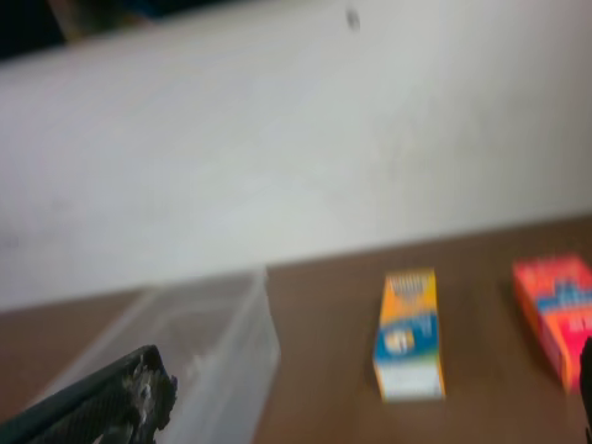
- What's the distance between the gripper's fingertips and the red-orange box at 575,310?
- Roughly 32.2 centimetres
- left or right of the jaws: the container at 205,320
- Left
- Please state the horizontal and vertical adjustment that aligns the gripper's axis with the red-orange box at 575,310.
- Right 19.1 centimetres, down 14.6 centimetres
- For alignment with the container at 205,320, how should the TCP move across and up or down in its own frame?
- Left 16.9 centimetres, down 21.1 centimetres
